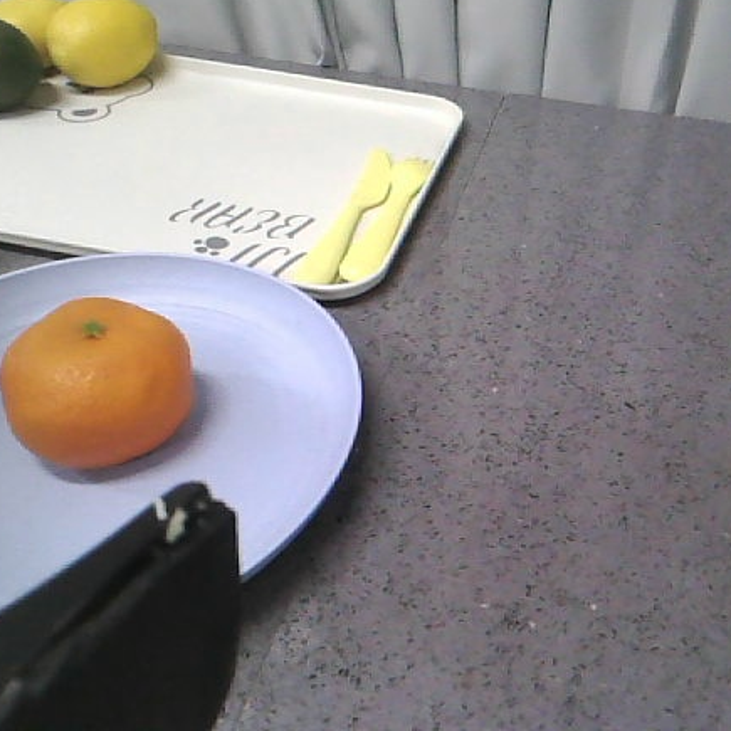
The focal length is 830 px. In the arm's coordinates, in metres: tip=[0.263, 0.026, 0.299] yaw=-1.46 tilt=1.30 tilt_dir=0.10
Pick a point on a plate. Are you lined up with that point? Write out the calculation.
Plate: at (268, 437)
Going straight down, the gripper lands: below the picture
Error right in the picture ~ -0.093 m
Error up in the picture ~ 0.192 m
Picture right, in the arm's axes = (cos(yaw), sin(yaw)) = (cos(-1.46), sin(-1.46)) = (0.111, -0.994)
Picture up, in the arm's axes = (-sin(yaw), cos(yaw)) = (0.994, 0.111)
Move = error right * picture right + error up * picture up = -0.093 * (0.111, -0.994) + 0.192 * (0.994, 0.111) = (0.181, 0.114) m
New position = tip + move = (0.263, 0.026) + (0.181, 0.114) = (0.444, 0.140) m
Distance to move = sqrt(0.181**2 + 0.114**2) = 0.214 m
Lined up (within 0.02 m)? 0.214 >= 0.02, so no
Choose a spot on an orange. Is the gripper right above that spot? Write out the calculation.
Orange: at (94, 378)
Going straight down, the gripper lands: below the picture
Error right in the picture ~ -0.148 m
Error up in the picture ~ 0.169 m
Picture right, in the arm's axes = (cos(yaw), sin(yaw)) = (cos(-1.46), sin(-1.46)) = (0.111, -0.994)
Picture up, in the arm's axes = (-sin(yaw), cos(yaw)) = (0.994, 0.111)
Move = error right * picture right + error up * picture up = -0.148 * (0.111, -0.994) + 0.169 * (0.994, 0.111) = (0.152, 0.166) m
New position = tip + move = (0.263, 0.026) + (0.152, 0.166) = (0.415, 0.192) m
Distance to move = sqrt(0.152**2 + 0.166**2) = 0.225 m
Lined up (within 0.02 m)? 0.225 >= 0.02, so no
